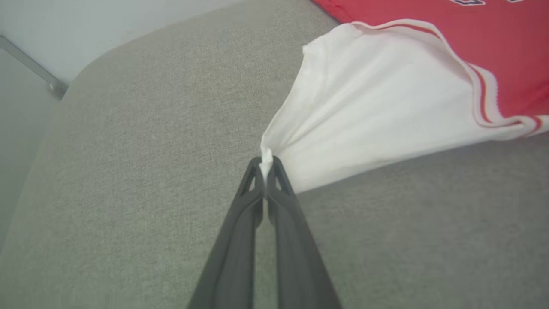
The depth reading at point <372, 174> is 5.9 inches.
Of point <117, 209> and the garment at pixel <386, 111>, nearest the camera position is the garment at pixel <386, 111>.
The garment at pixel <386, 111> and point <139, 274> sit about 8.4 inches from each other.
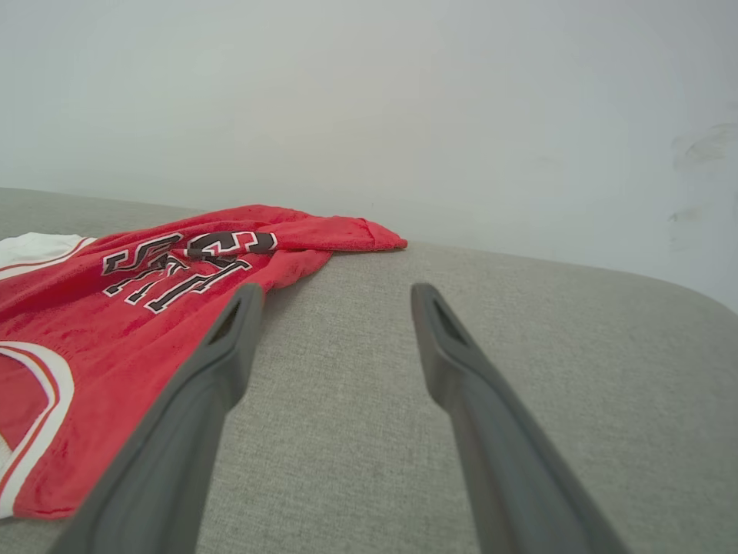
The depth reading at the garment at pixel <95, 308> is 10.2 inches.
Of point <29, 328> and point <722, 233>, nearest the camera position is point <29, 328>.
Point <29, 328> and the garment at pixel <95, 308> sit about 1.7 inches from each other.
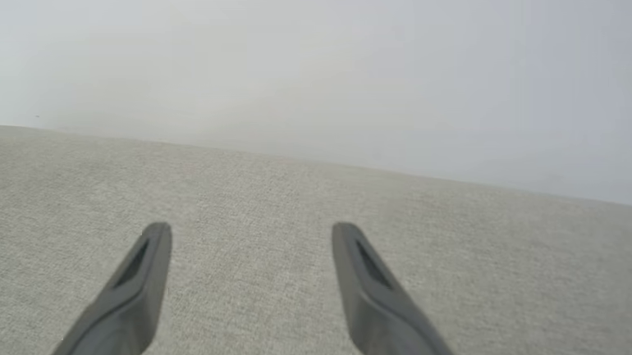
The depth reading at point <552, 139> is 20.3 inches.
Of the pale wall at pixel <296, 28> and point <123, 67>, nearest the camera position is the pale wall at pixel <296, 28>.
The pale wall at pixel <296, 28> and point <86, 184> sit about 13.1 inches from each other.
